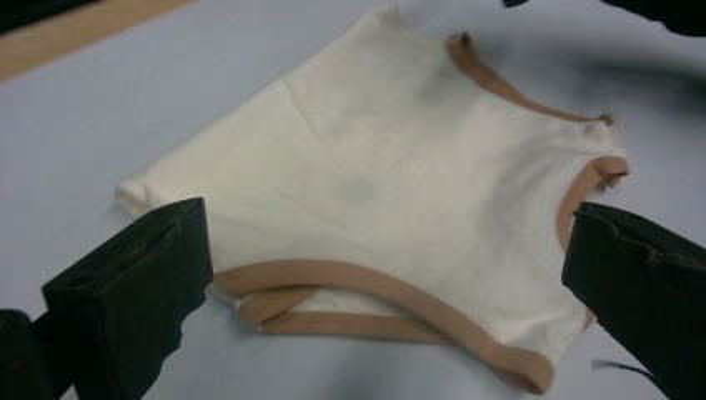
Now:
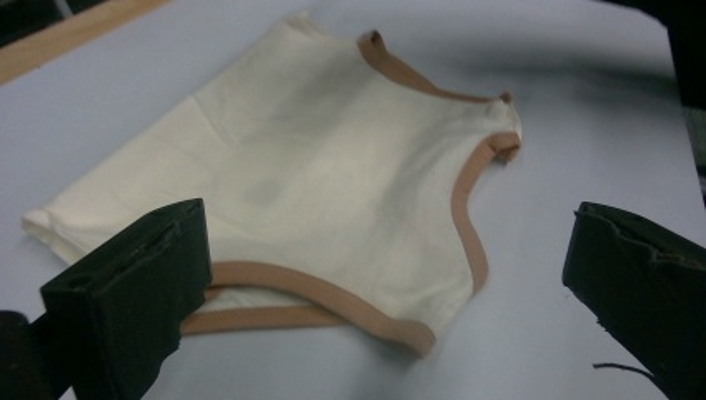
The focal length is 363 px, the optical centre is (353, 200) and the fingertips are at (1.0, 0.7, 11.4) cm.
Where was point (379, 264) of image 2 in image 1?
[486, 282]
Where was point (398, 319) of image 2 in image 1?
[509, 345]
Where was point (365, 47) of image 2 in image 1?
[454, 49]
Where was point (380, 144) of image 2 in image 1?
[474, 152]
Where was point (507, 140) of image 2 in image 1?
[615, 166]
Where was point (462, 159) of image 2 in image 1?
[569, 180]
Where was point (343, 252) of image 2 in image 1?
[446, 265]
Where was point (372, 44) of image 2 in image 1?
[461, 47]
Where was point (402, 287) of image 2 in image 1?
[512, 311]
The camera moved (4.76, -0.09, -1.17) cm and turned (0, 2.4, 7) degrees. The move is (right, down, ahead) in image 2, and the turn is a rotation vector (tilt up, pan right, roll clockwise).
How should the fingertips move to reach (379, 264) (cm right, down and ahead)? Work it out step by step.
Match in image 1: (486, 282)
Lens distortion: small
Corrected for the turn = (486, 282) rotated by (0, -2.4, -7) degrees = (478, 265)
Parallax in x = 478 − 379 = 99 px
Pixels from centre = 478 − 353 = 125 px
Depth = (focal length × move right − pixels from centre × move ahead) ÷ parallax = (363 × 4.76 − 125 × (-1.17)) ÷ 99 = (1727.88 − (-146.25)) ÷ 99 = 1874.13 ÷ 99 = 18.9 cm
Right of the camera = (x − centre x) × depth ÷ focal length = (379 − 353) × 18.9 ÷ 363 = 1.4 cm
Down from the camera = (y − centre y) × depth ÷ focal length = (264 − 200) × 18.9 ÷ 363 = 3.3 cm
Offset = (right, down, depth) − fingertips = (1.4, 3.3, 18.9) − (1.0, 0.7, 11.4) = (0.4, 2.6, 7.5) cm
Is that point where the fingertips would close? no
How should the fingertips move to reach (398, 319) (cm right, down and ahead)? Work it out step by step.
Match in image 1: (509, 345)
Lens distortion: small
Corrected for the turn = (509, 345) rotated by (0, -2.4, -7) degrees = (507, 324)
Parallax in x = 507 − 398 = 109 px
Pixels from centre = 507 − 353 = 154 px
Depth = (focal length × move right − pixels from centre × move ahead) ÷ parallax = (363 × 4.76 − 154 × (-1.17)) ÷ 109 = (1727.88 − (-180.18)) ÷ 109 = 1908.06 ÷ 109 = 17.5 cm
Right of the camera = (x − centre x) × depth ÷ focal length = (398 − 353) × 17.5 ÷ 363 = 2.2 cm
Down from the camera = (y − centre y) × depth ÷ focal length = (319 − 200) × 17.5 ÷ 363 = 5.7 cm
Offset = (right, down, depth) − fingertips = (2.2, 5.7, 17.5) − (1.0, 0.7, 11.4) = (1.2, 5.0, 6.1) cm
Is that point where the fingertips would close? no
